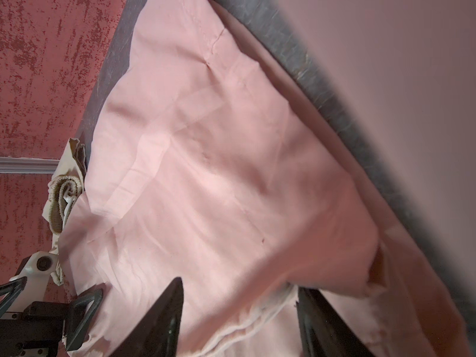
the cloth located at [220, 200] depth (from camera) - 0.156 metres
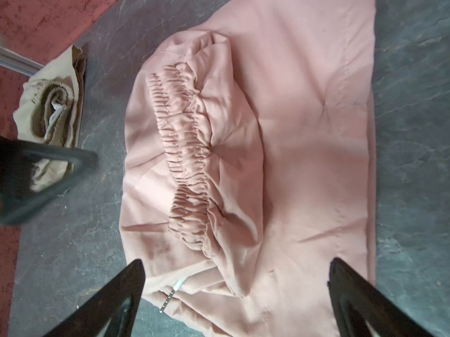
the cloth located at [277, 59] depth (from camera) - 0.180 metres
